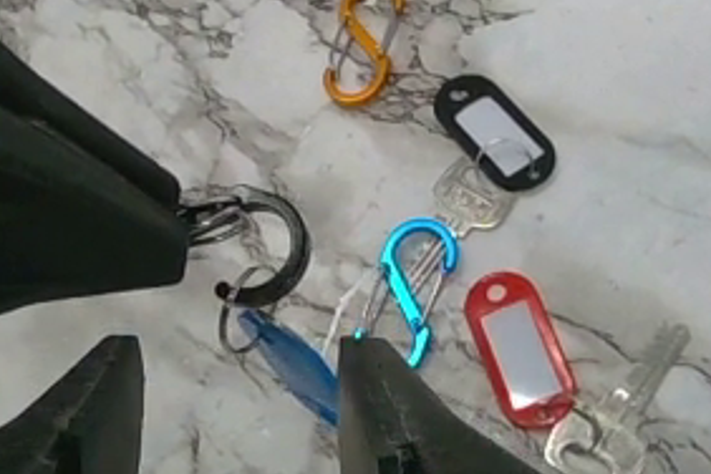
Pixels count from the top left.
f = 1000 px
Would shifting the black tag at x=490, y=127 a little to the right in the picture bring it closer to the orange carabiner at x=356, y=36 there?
No
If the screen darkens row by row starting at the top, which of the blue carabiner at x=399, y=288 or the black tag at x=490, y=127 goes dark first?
The black tag
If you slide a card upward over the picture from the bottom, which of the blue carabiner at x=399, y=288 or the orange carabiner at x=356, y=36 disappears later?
The orange carabiner
